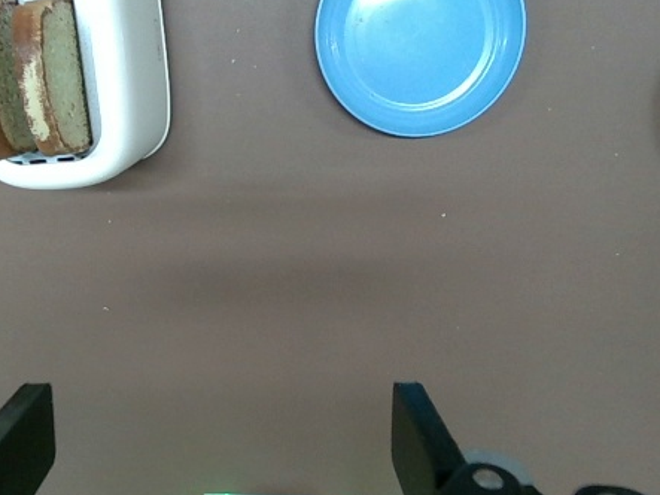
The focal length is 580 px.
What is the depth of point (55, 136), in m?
0.377
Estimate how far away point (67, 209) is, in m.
0.616
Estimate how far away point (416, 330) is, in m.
0.634
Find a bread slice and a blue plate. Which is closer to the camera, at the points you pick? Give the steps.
Bread slice: at (42, 23), depth ≈ 36.2 cm
Blue plate: at (420, 18), depth ≈ 55.6 cm
Depths: 36.2 < 55.6
Closer to the camera: bread slice
